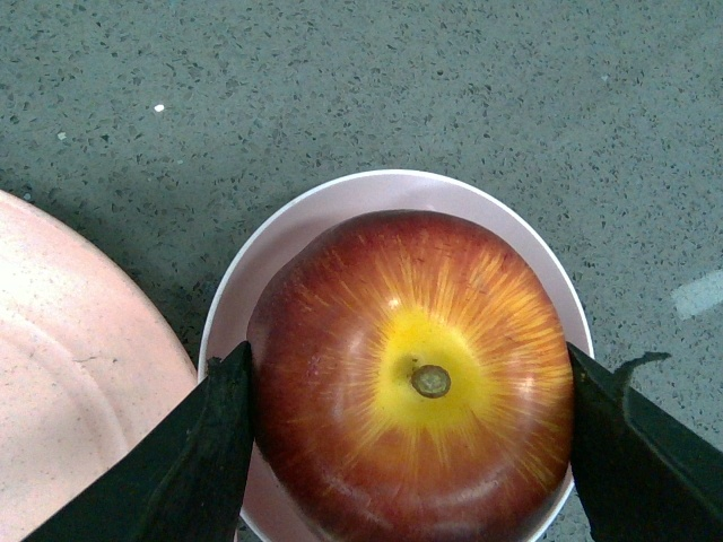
Give me the range from the camera to the surface at x=556, y=178. No need to be exact. Reply in plain English.
The surface at x=556, y=178 appears at a camera distance of 21 cm.
Find the depth of the surface at x=581, y=202. No need to be exact. Reply in plain English.
The distance between the lens and the surface at x=581, y=202 is 21 cm.
What's the range from the camera to the surface at x=695, y=149? No need to be exact. Reply in plain English.
Along the camera's viewing axis, the surface at x=695, y=149 is 24 cm out.
How distant is the surface at x=148, y=101 from the surface at x=556, y=178? No need to be exact. Reply in plain English.
The vector from the surface at x=556, y=178 to the surface at x=148, y=101 has a length of 18 cm.
I want to know how far the surface at x=418, y=468 is from the camera. No need to be exact. Reply in plain English.
From where the picture was taken, the surface at x=418, y=468 is about 8 cm away.
How far away from the viewer does the surface at x=148, y=101 sit? No need to be exact. Reply in plain English.
The surface at x=148, y=101 sits 17 cm from the camera.
